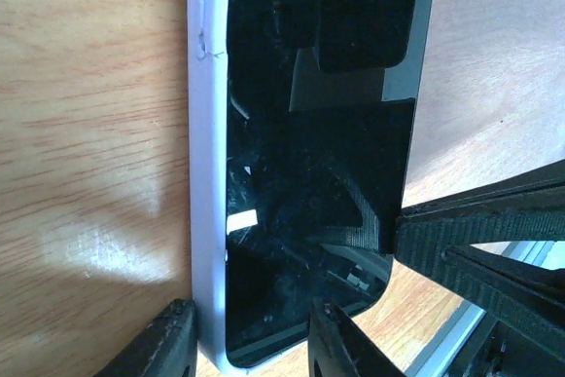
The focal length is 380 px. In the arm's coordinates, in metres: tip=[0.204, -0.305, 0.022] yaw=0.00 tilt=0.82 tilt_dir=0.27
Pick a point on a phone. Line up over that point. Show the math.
Phone: pixel (306, 41)
Going straight down, the gripper lands at: (247, 316)
Error right in the image: about 0.015 m
Error up in the image: about 0.066 m
Image right, in the arm's axes = (cos(yaw), sin(yaw)) = (cos(0.00), sin(0.00)) = (1.000, 0.000)
Image up, in the arm's axes = (-sin(yaw), cos(yaw)) = (0.000, 1.000)
Move = error right * image right + error up * image up = 0.015 * (1.000, 0.000) + 0.066 * (0.000, 1.000) = (0.015, 0.066) m
Target = tip + move = (0.204, -0.305) + (0.015, 0.066) = (0.219, -0.239) m
Length of the move = sqrt(0.015^2 + 0.066^2) = 0.068 m
Lined up already (within 0.02 m)? 0.068 >= 0.02, so no
